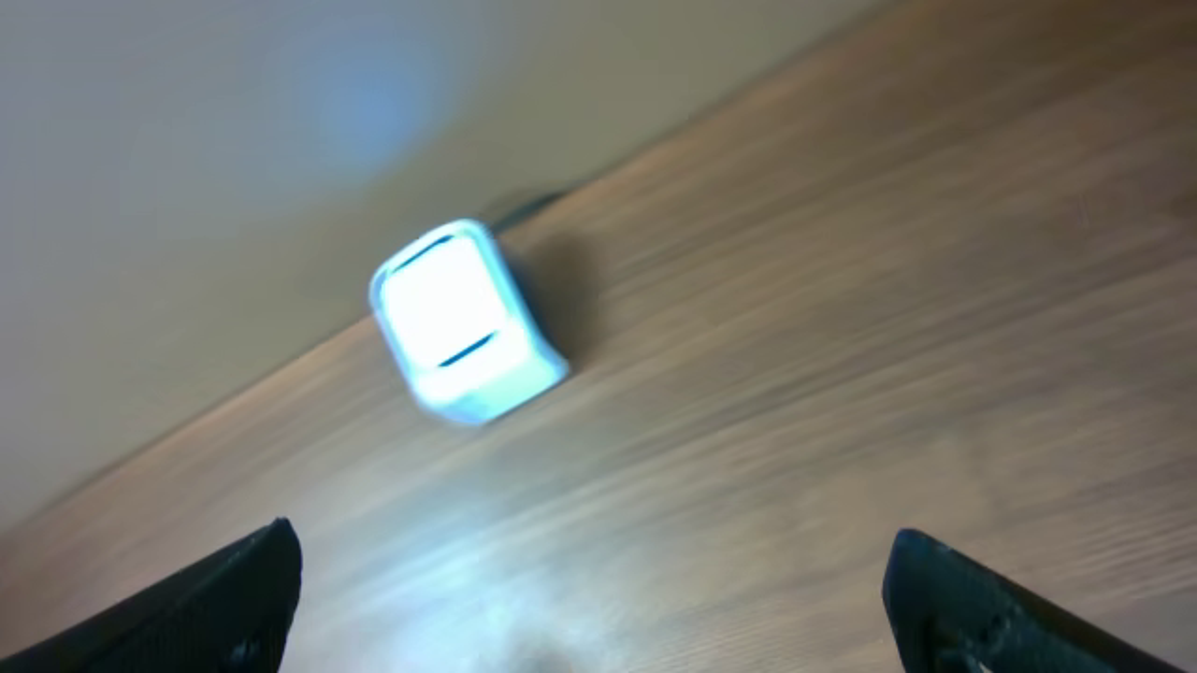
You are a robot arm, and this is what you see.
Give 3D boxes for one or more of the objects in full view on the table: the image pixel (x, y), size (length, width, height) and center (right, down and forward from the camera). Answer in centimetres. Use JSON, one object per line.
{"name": "white plastic box", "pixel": [455, 320], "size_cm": [11.6, 10.3, 8.8], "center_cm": [-9.1, -0.4, 44.6]}

